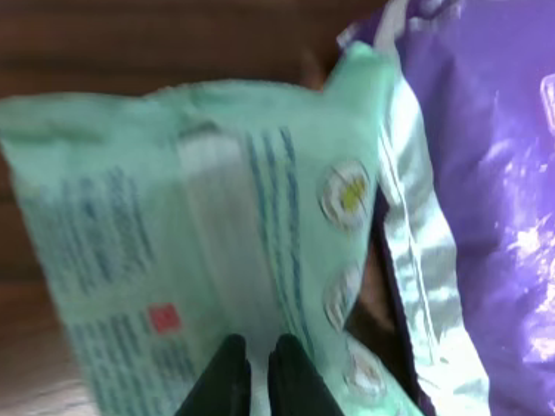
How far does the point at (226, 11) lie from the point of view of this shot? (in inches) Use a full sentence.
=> The point at (226, 11) has a depth from the camera of 4.6 inches.
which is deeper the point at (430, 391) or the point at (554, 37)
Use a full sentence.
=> Between the point at (430, 391) and the point at (554, 37), the greater distance from the camera belongs to the point at (430, 391).
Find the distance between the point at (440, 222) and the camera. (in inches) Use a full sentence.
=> The z-distance from the camera to the point at (440, 222) is 4.0 inches.
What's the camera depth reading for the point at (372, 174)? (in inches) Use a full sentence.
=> Seen from the camera, the point at (372, 174) lies at a depth of 3.6 inches.
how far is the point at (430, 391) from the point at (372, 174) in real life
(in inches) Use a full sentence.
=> Going straight from the point at (372, 174) to the point at (430, 391) covers 2.5 inches.
